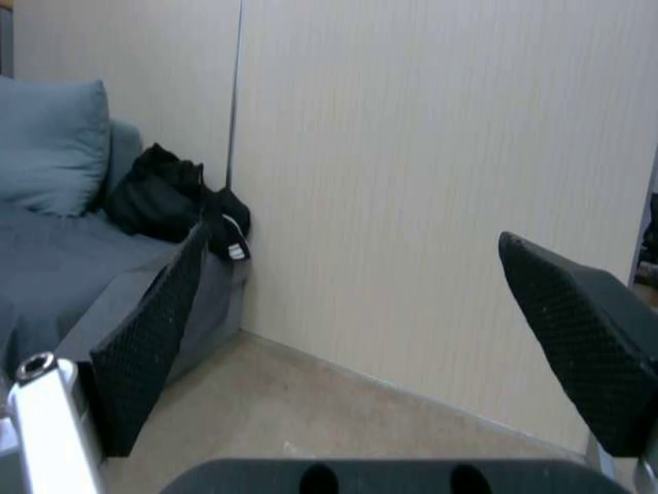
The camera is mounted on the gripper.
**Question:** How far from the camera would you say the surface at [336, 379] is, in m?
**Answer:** 1.168 meters.

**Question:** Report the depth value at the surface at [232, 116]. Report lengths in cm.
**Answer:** 127.5 centimeters.

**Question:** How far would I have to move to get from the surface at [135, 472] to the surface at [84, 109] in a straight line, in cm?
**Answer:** 97.4 centimeters.

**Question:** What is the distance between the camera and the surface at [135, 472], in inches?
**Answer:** 28.4 inches.

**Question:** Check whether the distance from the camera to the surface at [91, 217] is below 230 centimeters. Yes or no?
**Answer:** Yes.

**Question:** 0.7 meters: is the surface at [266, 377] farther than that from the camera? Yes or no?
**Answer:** Yes.

